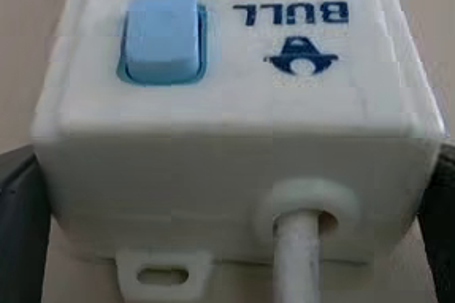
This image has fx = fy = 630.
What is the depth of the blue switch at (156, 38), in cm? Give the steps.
Real size: about 1.1 cm
Edges: (124, 38), (203, 38)
Apparent size = 203 - 124 = 79 px
Distance from the camera = focal length * real size / apparent size = 630 * 1.1 / 79 = 8.8 cm
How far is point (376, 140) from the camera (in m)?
0.080
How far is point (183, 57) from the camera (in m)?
0.086
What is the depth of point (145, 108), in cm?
8.4
